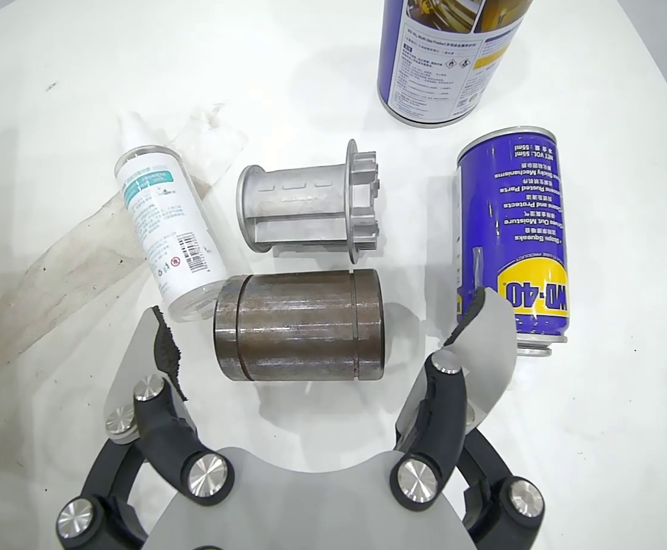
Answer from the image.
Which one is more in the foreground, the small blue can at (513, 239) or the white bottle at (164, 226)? The small blue can.
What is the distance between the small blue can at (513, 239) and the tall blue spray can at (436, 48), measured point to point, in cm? Approximately 9.1 cm.
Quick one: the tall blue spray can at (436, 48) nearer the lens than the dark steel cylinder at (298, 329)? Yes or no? No.
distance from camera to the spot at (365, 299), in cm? Approximately 10.8 cm.
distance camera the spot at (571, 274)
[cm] Approximately 15.6 cm.
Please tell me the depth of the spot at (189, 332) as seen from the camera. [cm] Approximately 16.9 cm.
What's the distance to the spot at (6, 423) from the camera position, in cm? Approximately 16.6 cm.
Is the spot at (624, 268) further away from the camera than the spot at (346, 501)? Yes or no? Yes.
